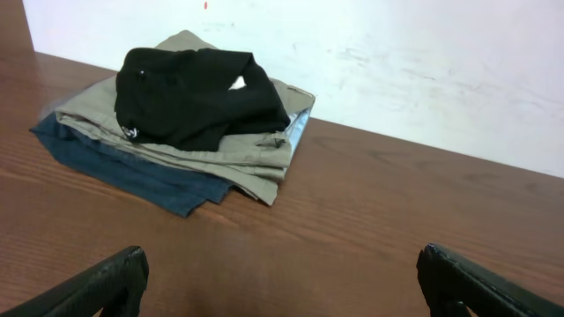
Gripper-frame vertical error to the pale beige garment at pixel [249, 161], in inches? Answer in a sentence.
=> You'd move 3.1 inches down.
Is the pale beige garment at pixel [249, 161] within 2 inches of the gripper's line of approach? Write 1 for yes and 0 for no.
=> 0
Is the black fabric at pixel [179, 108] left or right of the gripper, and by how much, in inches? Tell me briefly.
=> Something like 4.8 inches to the left.
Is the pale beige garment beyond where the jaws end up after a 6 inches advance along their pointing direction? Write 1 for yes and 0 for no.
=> 1
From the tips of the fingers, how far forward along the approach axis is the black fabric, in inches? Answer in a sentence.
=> I'd say 10.0 inches.
